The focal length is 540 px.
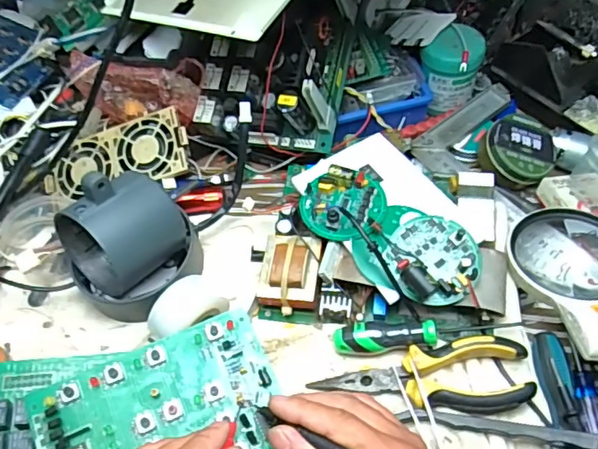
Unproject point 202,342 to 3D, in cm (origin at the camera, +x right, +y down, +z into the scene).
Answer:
(-7.0, 8.5, 39.3)

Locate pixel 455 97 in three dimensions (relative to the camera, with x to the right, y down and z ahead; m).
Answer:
(0.160, -0.130, 0.556)

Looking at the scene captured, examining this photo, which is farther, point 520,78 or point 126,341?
point 520,78

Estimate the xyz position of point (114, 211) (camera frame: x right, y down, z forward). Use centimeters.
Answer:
(-14.2, -1.0, 41.8)

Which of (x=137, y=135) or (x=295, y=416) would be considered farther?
(x=137, y=135)

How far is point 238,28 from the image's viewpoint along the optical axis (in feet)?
1.34

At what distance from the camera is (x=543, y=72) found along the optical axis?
54.5 cm

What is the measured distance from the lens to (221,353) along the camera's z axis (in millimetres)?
390

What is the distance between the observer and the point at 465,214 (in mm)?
455

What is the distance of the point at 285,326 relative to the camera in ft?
1.48

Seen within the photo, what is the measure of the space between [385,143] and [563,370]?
0.768ft

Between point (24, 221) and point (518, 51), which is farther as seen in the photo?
point (518, 51)

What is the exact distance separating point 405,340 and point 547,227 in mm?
168

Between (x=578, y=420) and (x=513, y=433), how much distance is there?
0.05 metres

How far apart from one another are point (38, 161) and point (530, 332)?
1.508ft

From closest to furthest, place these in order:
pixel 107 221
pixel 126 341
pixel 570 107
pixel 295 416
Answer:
pixel 295 416 → pixel 107 221 → pixel 126 341 → pixel 570 107

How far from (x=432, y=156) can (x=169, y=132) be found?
0.820 ft

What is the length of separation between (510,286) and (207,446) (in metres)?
0.26

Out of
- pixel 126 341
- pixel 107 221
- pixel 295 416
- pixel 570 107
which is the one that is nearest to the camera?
pixel 295 416

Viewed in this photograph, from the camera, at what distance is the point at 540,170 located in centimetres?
49.3

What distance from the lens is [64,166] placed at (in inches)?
20.46

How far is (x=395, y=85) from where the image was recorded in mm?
524

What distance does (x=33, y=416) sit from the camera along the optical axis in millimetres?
360
